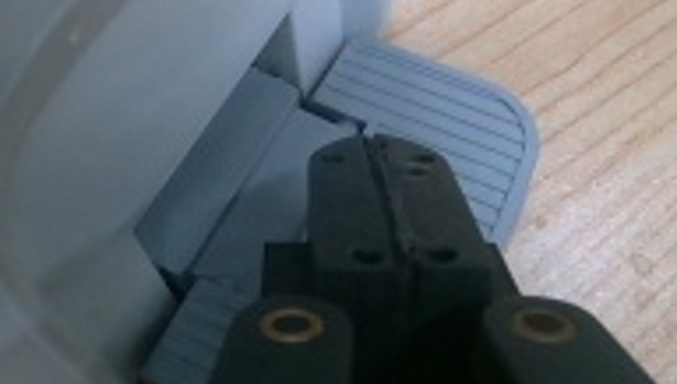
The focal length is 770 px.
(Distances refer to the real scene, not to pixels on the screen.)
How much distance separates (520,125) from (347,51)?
3.2 centimetres

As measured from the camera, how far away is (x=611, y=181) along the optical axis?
0.132 m

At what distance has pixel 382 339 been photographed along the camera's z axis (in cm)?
7.8

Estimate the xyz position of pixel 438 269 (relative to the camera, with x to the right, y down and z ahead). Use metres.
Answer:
(0.010, 0.008, 0.077)

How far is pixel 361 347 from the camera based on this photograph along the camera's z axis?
7.8 cm

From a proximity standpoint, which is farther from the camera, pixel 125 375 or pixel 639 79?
pixel 639 79

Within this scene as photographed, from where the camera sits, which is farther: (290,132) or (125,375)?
(290,132)

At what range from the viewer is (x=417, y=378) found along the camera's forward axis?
0.260 ft

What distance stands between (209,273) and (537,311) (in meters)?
0.049

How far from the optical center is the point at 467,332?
7.8 cm

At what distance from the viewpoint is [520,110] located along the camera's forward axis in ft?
0.434

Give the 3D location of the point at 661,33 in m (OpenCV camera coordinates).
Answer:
(0.061, -0.030, 0.147)

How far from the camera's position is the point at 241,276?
0.106m

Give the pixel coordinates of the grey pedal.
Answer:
(446, 118)

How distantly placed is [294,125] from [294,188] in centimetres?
1.8

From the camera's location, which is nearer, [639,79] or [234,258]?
[234,258]

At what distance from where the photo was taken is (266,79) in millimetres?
126

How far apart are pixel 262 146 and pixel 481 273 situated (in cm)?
5.5
